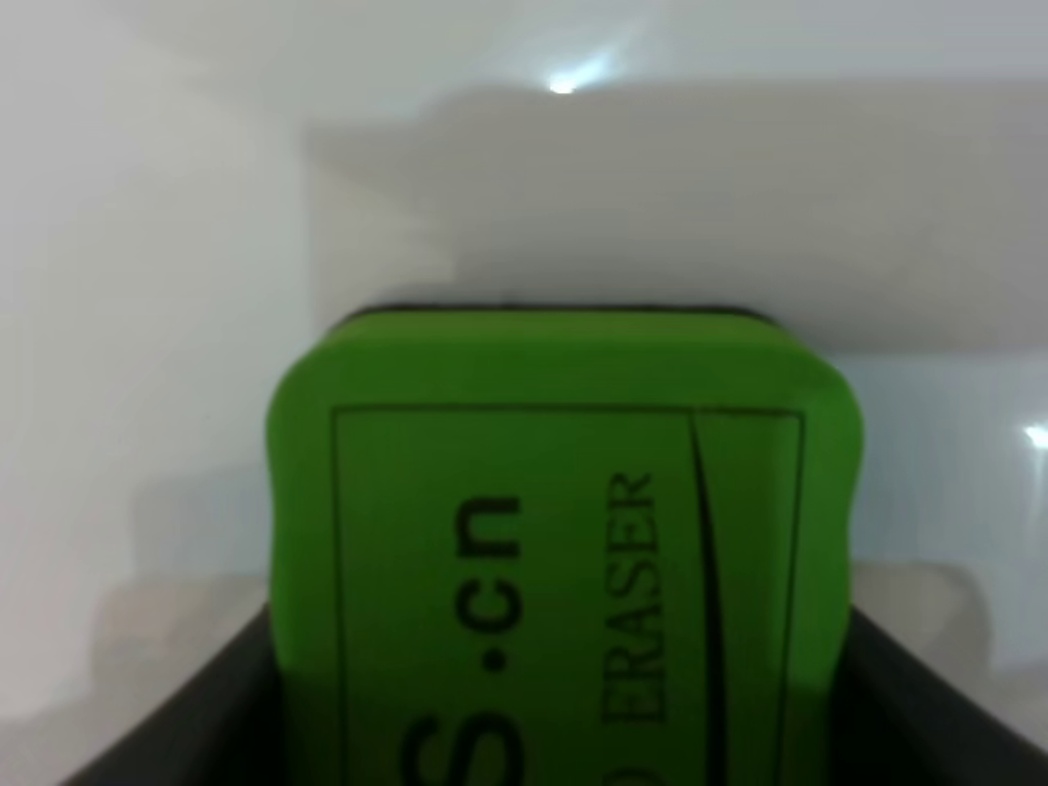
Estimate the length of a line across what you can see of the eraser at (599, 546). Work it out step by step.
Physical size: about 5.4 cm
Opposite edges: (272, 546), (847, 546)
Apparent size = 847 - 272 = 575 px
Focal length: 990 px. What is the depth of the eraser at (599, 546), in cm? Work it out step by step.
Depth = focal length * physical size / apparent size = 990 * 5.4 / 575 = 9.3 cm
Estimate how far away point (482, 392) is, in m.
0.092
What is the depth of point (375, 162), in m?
0.109
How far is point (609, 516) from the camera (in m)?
0.094
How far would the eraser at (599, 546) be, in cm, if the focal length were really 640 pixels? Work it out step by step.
Depth = focal length * physical size / apparent size = 640 * 5.4 / 575 = 6.0 cm
